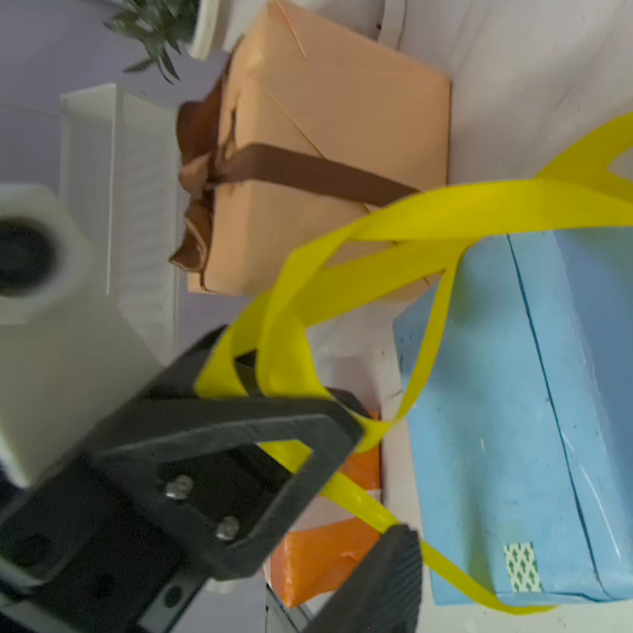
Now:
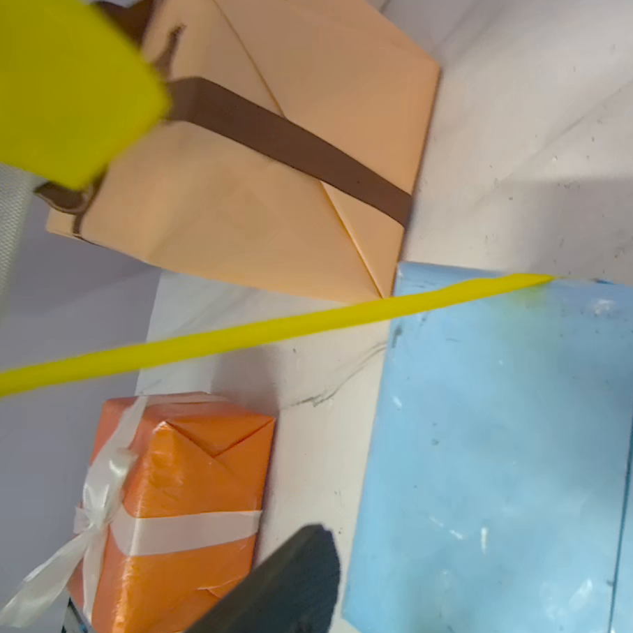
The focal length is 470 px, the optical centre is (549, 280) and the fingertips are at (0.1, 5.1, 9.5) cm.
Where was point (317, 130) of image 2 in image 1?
[351, 162]
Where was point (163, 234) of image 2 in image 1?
[252, 272]
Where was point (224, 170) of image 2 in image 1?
[286, 211]
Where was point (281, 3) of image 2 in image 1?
[303, 64]
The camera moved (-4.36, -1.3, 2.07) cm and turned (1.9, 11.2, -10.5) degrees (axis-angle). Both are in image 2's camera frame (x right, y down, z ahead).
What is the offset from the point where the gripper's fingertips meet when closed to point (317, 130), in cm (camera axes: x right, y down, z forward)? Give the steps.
Match in image 1: (351, 162)
Lens distortion: small
With the camera's turn undone = (351, 162) rotated by (-1.9, -11.2, 10.5) degrees = (262, 121)
Disparity in x = 262 - 317 = -55 px
Pixels from centre = 262 - 549 = -287 px
Depth = (focal length * move right - pixels from centre * move ahead) / disparity = (470 * (-4.36) - (-287) * 2.07) / (-55) = (-2049.2 - (-594.09)) / (-55) = -1455.11 / (-55) = 26.5 cm
Right of the camera: about -13.1 cm
Down from the camera: about -7.9 cm
Offset = (right, down, depth) - fingertips = (-13.1, -7.9, 26.5) - (0.1, 5.1, 9.5) = (-13.2, -13.0, 17.0) cm
Is that point where the fingertips would close? no
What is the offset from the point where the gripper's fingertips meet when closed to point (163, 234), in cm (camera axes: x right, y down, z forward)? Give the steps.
Match in image 1: (252, 272)
Lens distortion: small
With the camera's turn undone = (252, 272) rotated by (-1.9, -11.2, 10.5) degrees = (111, 215)
Disparity in x = 111 - 163 = -52 px
Pixels from centre = 111 - 549 = -438 px
Depth = (focal length * move right - pixels from centre * move ahead) / disparity = (470 * (-4.36) - (-438) * 2.07) / (-52) = (-2049.2 - (-906.66)) / (-52) = -1142.54 / (-52) = 22.0 cm
Right of the camera = (x - centre x) * depth / focal length = (163 - 549) * 22.0 / 470 = -18.1 cm
Down from the camera = (y - centre y) * depth / focal length = (234 - 280) * 22.0 / 470 = -2.2 cm
Offset = (right, down, depth) - fingertips = (-18.1, -2.2, 22.0) - (0.1, 5.1, 9.5) = (-18.2, -7.3, 12.5) cm
Is that point where the fingertips would close? no
